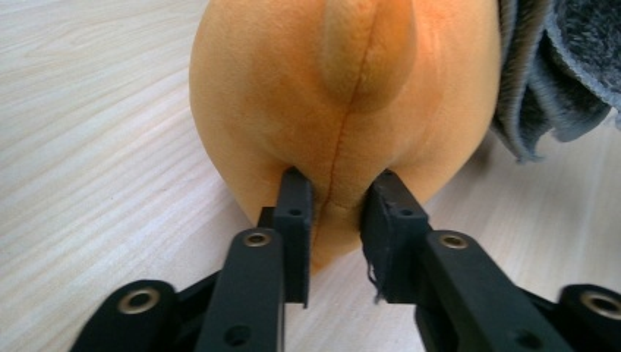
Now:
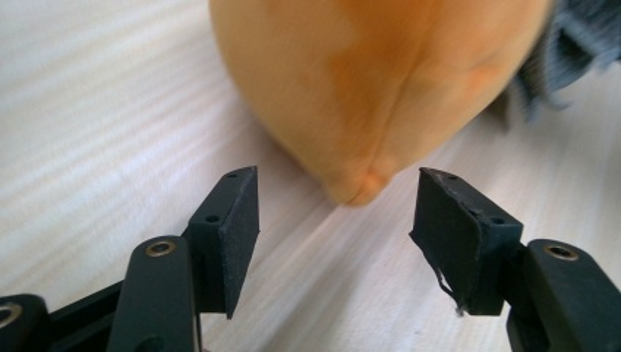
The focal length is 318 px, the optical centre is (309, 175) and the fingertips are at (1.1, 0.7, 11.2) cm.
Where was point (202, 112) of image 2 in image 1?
[199, 182]
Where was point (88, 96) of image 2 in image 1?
[102, 175]
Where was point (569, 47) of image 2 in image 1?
[531, 104]
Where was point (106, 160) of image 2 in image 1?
[116, 234]
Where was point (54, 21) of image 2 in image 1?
[74, 109]
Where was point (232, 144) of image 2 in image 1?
[225, 211]
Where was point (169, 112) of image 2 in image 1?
[169, 185]
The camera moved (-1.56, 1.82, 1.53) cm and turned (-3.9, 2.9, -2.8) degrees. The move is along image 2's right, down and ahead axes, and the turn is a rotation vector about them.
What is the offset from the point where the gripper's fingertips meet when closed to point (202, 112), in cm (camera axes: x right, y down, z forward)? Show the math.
In image 1: (199, 182)
Lens distortion: small
Without the rotation = (199, 182) rotated by (3.9, -2.9, 2.8) degrees = (181, 154)
Disparity in y = 154 − 112 = 42 px
Pixels from centre = 154 − 175 = -21 px
Depth = (focal length × move down − pixels from centre × move ahead) ÷ disparity = (318 × 1.82 − (-21) × 1.53) ÷ 42 = (578.76 − (-32.13)) ÷ 42 = 610.89 ÷ 42 = 14.5 cm
Right of the camera = (x − centre x) × depth ÷ focal length = (202 − 309) × 14.5 ÷ 318 = -4.9 cm
Down from the camera = (y − centre y) × depth ÷ focal length = (112 − 175) × 14.5 ÷ 318 = -2.9 cm
From the fingertips = (right, down, depth) − fingertips = (-4.9, -2.9, 14.5) − (1.1, 0.7, 11.2) = (-6.0, -3.6, 3.3) cm
Between the fingers? no
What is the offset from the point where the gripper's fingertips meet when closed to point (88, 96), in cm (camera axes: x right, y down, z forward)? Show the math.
In image 1: (102, 175)
Lens distortion: small
Without the rotation = (102, 175) rotated by (3.9, -2.9, 2.8) degrees = (78, 142)
Disparity in y = 142 − 96 = 46 px
Pixels from centre = 142 − 175 = -33 px
Depth = (focal length × move down − pixels from centre × move ahead) ÷ disparity = (318 × 1.82 − (-33) × 1.53) ÷ 46 = (578.76 − (-50.49)) ÷ 46 = 629.25 ÷ 46 = 13.7 cm
Right of the camera = (x − centre x) × depth ÷ focal length = (88 − 309) × 13.7 ÷ 318 = -9.5 cm
Down from the camera = (y − centre y) × depth ÷ focal length = (96 − 175) × 13.7 ÷ 318 = -3.4 cm
From the fingertips = (right, down, depth) − fingertips = (-9.5, -3.4, 13.7) − (1.1, 0.7, 11.2) = (-10.6, -4.1, 2.5) cm
Between the fingers? no
